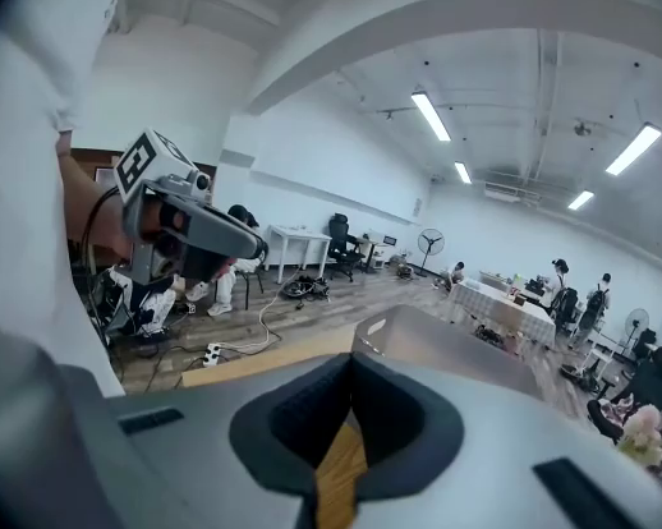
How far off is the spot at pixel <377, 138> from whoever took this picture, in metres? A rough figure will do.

3.38 m.

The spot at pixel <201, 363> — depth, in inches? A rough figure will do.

47 in.

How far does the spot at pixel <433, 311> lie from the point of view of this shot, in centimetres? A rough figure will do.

294 cm.

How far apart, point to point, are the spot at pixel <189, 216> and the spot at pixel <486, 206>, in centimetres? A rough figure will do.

626 cm.

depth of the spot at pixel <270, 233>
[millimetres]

2933 mm.

